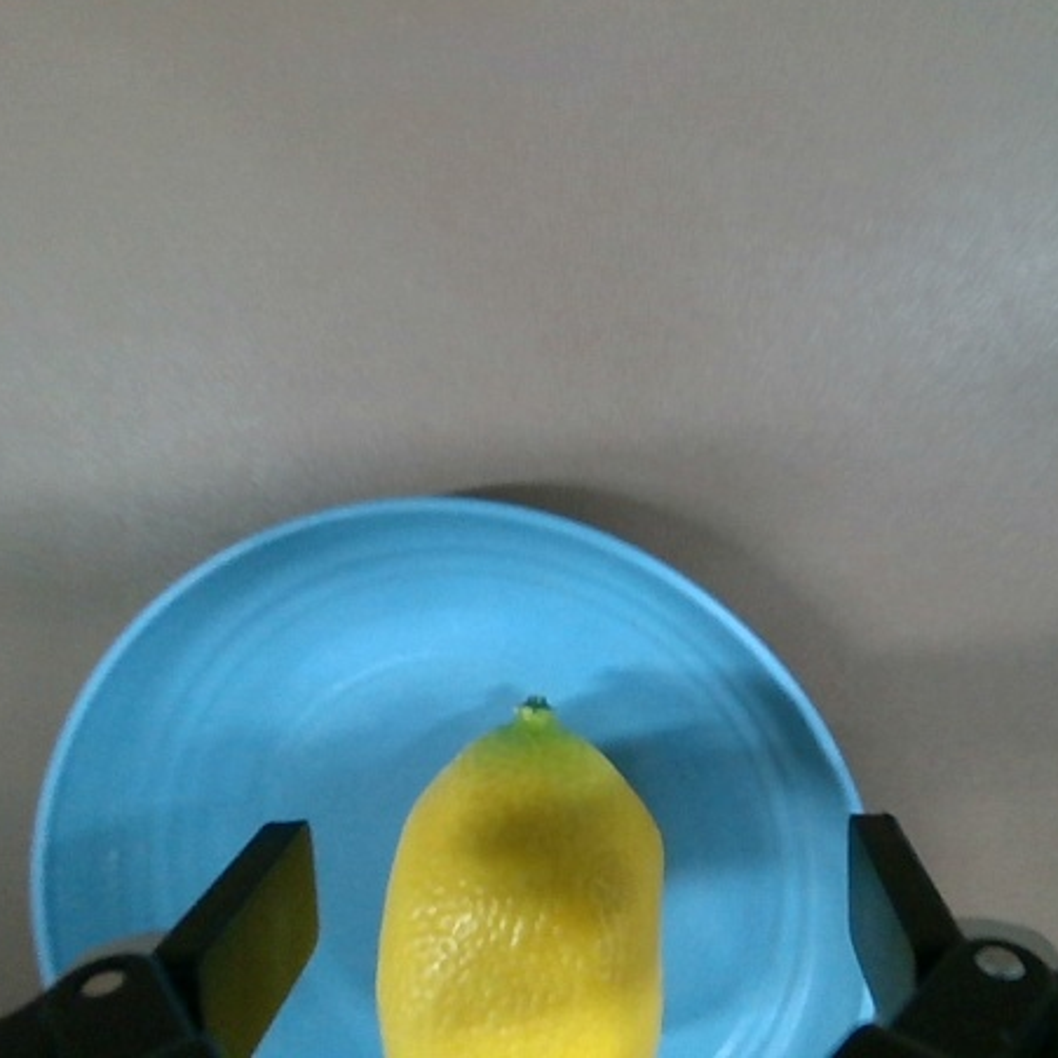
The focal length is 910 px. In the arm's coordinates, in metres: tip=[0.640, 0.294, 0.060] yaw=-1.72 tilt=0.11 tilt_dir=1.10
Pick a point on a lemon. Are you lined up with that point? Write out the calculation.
Lemon: at (521, 916)
Spot straight below the gripper: (604, 773)
Error right in the picture ≈ -0.013 m
Error up in the picture ≈ -0.019 m
Picture right, in the arm's axes = (cos(yaw), sin(yaw)) = (cos(-1.72), sin(-1.72)) = (-0.149, -0.989)
Picture up, in the arm's axes = (-sin(yaw), cos(yaw)) = (0.989, -0.149)
Move = error right * picture right + error up * picture up = -0.013 * (-0.149, -0.989) + (-0.019) * (0.989, -0.149) = (-0.017, 0.016) m
New position = tip + move = (0.640, 0.294) + (-0.017, 0.016) = (0.623, 0.310) m
Length of the move = sqrt((-0.017)^2 + 0.016^2) = 0.023 m
Lined up (within 0.02 m)? 0.023 >= 0.02, so no
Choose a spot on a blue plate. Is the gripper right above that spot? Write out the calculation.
Blue plate: at (327, 660)
Spot straight below the gripper: (604, 773)
Error right in the picture ≈ -0.072 m
Error up in the picture ≈ 0.015 m
Picture right, in the arm's axes = (cos(yaw), sin(yaw)) = (cos(-1.72), sin(-1.72)) = (-0.149, -0.989)
Picture up, in the arm's axes = (-sin(yaw), cos(yaw)) = (0.989, -0.149)
Move = error right * picture right + error up * picture up = -0.072 * (-0.149, -0.989) + 0.015 * (0.989, -0.149) = (0.026, 0.069) m
New position = tip + move = (0.640, 0.294) + (0.026, 0.069) = (0.666, 0.363) m
Length of the move = sqrt(0.026^2 + 0.069^2) = 0.074 m
Lined up (within 0.02 m)? 0.074 >= 0.02, so no
